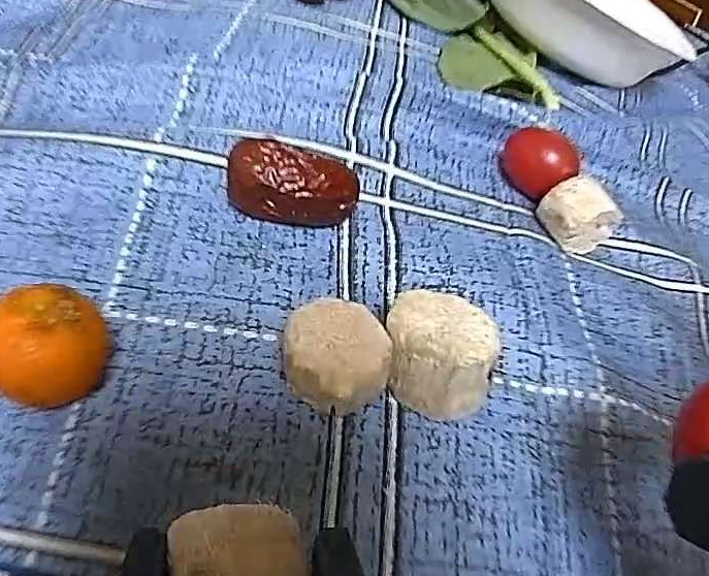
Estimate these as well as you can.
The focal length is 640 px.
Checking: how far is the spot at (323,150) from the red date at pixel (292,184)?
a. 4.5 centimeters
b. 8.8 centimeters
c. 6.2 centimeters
a. 4.5 centimeters
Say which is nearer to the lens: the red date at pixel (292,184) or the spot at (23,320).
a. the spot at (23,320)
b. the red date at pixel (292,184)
a. the spot at (23,320)
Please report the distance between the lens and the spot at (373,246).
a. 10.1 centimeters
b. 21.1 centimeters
b. 21.1 centimeters
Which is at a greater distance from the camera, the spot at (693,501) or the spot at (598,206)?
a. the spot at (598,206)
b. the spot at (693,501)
a. the spot at (598,206)
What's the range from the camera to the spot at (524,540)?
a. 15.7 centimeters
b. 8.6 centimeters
a. 15.7 centimeters
